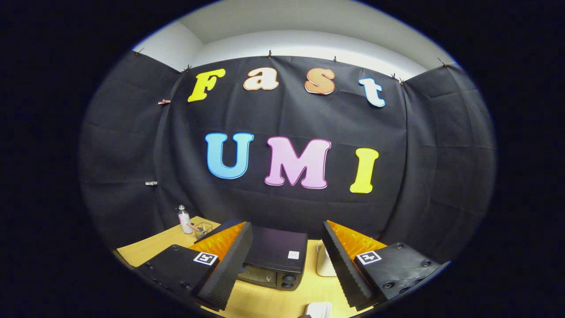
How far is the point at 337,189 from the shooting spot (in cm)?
80.2

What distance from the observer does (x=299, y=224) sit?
82.0 centimetres

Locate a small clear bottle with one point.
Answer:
(184,218)

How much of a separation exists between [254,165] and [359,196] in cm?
67.0

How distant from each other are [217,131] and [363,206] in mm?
1073

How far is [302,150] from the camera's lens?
2.649 ft

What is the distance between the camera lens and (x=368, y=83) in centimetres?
75.8

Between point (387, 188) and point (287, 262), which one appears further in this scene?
point (387, 188)

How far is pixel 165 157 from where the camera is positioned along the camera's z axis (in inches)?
32.16

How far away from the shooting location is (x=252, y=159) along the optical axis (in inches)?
32.53

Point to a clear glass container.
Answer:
(202,228)

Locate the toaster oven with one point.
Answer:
(276, 260)

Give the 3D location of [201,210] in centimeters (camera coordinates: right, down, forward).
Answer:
(-61.1, 36.8, 85.2)

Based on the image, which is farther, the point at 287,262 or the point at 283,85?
the point at 283,85

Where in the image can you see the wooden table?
(273,300)

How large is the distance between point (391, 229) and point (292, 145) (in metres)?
0.992

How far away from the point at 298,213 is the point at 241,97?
2.972 feet

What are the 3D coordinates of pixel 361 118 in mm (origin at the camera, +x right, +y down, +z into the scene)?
(467, -335, 777)

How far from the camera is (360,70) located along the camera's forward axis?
75.6cm

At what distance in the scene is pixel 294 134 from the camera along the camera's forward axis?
31.67 inches
